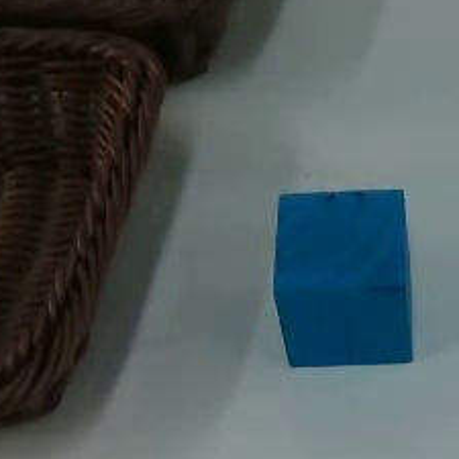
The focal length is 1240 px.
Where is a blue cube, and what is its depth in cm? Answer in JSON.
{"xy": [343, 241], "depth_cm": 46.3}
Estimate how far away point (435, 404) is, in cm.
47.2
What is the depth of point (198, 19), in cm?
54.3
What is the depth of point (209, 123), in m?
0.580
